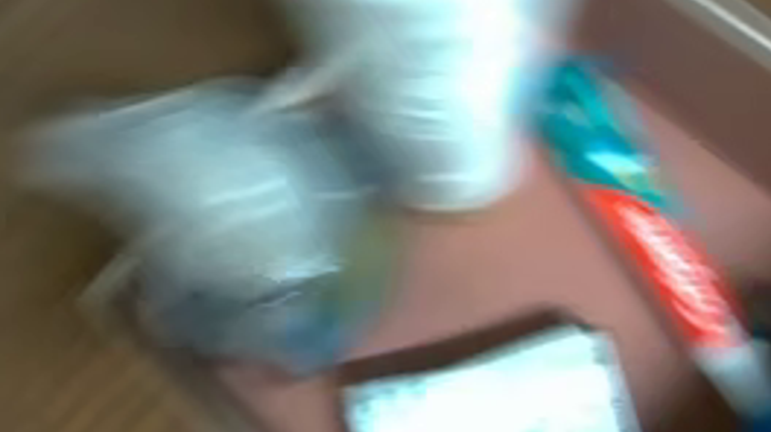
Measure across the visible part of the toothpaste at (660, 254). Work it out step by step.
Real span ≈ 14.0 cm
Edges: (556, 69), (750, 415)
Span in pixels = √((750 − 556)² + (415 − 69)²) = 397 px
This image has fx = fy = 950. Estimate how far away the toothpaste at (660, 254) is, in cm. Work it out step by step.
Distance = focal length × real span ÷ span in pixels = 950 × 14.0 ÷ 397 = 33.5 cm
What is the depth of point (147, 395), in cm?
37.7
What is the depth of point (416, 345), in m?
0.356
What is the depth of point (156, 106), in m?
0.222
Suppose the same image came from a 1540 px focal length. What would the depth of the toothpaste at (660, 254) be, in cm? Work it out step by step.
Distance = focal length × real span ÷ span in pixels = 1540 × 14.0 ÷ 397 = 54.3 cm
